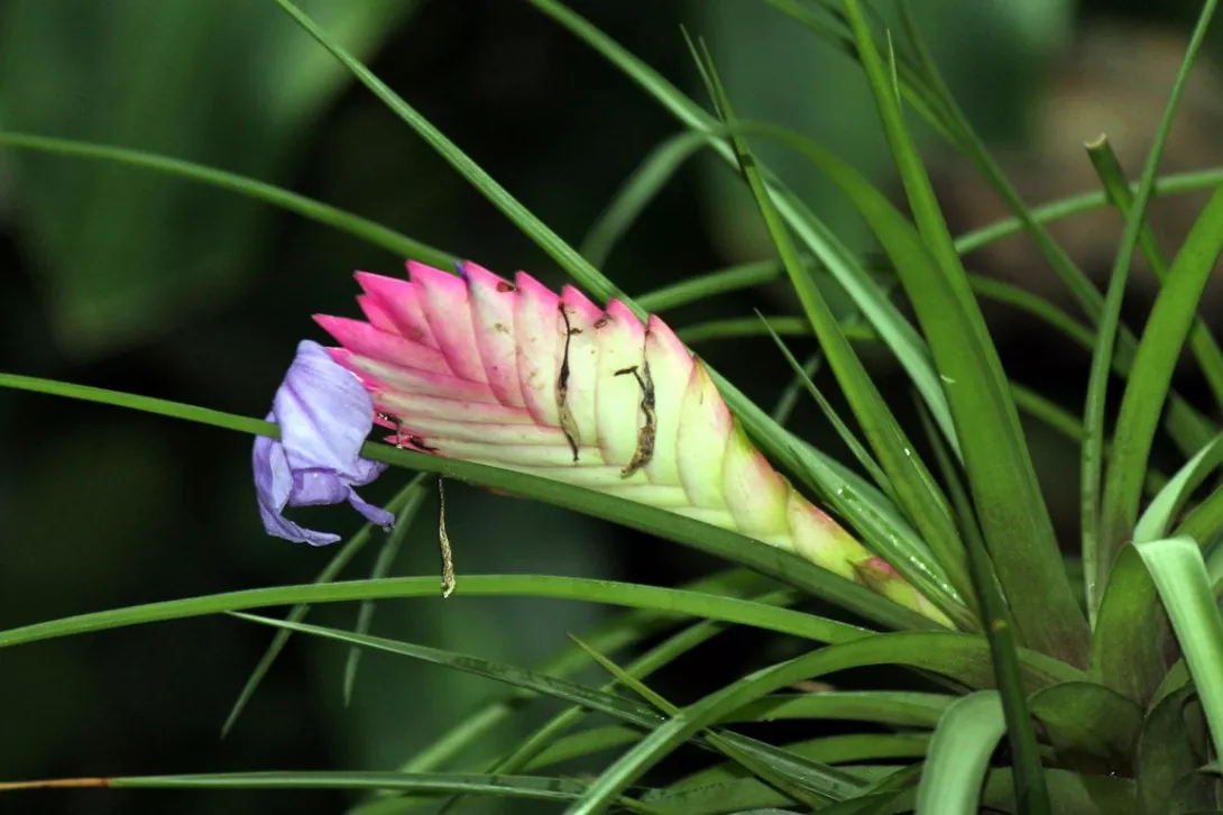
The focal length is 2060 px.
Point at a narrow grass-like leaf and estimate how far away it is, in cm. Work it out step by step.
Pixel: (546, 687)
Opposite edges: (239, 613), (851, 779)
Apparent span = sqrt((851 - 239)^2 + (779 - 613)^2) = 634 px
True span: about 11.1 cm
Distance from the camera = focal length * true span / apparent span = 2060 * 11.1 / 634 = 36.1 cm
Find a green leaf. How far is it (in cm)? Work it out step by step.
Pixel: (862, 404)
Opposite edges: (706, 66), (961, 614)
Apparent span = sqrt((961 - 706)^2 + (614 - 66)^2) = 604 px
True span: about 11.1 cm
Distance from the camera = focal length * true span / apparent span = 2060 * 11.1 / 604 = 37.9 cm
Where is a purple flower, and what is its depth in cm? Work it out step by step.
Pixel: (315, 446)
Opposite edges: (303, 541), (325, 350)
Apparent span = sqrt((325 - 303)^2 + (541 - 350)^2) = 192 px
True span: about 3.2 cm
Distance from the camera = focal length * true span / apparent span = 2060 * 3.2 / 192 = 34.3 cm
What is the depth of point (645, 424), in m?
0.36
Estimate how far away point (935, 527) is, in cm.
37.8
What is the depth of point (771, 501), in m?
0.38
